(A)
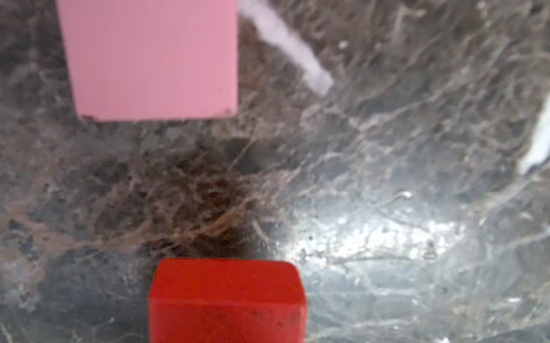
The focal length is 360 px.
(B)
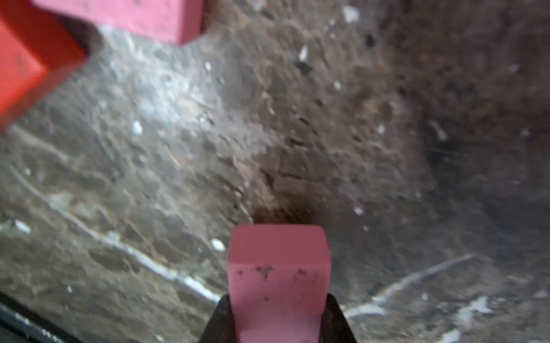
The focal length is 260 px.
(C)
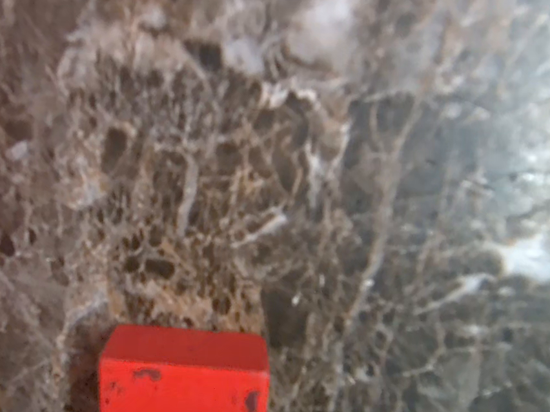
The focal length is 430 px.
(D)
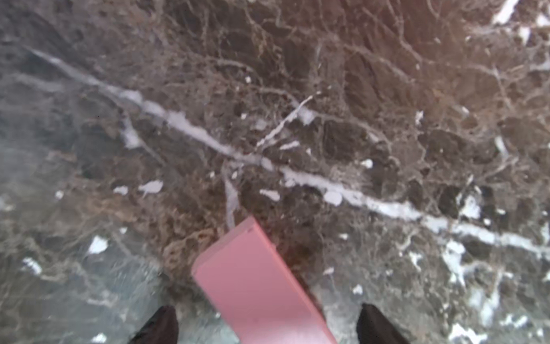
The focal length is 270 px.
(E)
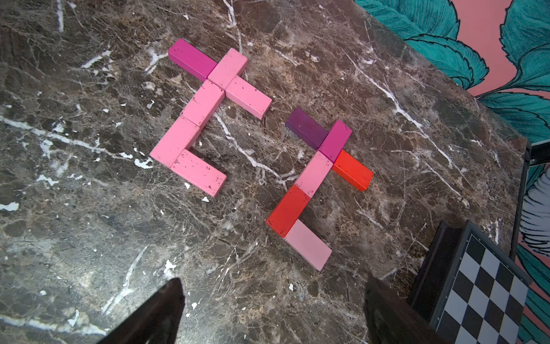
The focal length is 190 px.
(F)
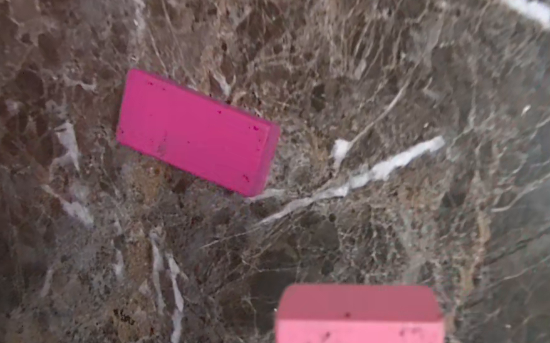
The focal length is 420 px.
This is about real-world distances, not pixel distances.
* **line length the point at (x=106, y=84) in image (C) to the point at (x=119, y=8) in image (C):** 0.5in
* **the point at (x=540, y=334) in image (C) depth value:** 3.6in
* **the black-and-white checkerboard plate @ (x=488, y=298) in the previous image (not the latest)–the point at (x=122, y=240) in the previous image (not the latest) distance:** 18.7in
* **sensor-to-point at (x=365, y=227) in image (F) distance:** 6.9in
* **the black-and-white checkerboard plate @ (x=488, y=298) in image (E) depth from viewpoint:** 10.4in
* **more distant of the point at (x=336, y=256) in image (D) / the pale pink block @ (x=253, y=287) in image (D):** The point at (x=336, y=256) in image (D)
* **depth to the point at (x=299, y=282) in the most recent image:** 7.4in
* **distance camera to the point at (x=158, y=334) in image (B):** 5.2in
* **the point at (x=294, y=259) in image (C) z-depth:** 3.3in
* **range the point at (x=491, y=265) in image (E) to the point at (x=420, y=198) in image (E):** 4.7in
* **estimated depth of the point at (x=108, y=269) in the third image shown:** 3.2in
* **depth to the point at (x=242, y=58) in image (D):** 4.3in
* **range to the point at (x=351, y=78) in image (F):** 6.8in
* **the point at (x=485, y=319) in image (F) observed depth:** 6.4in
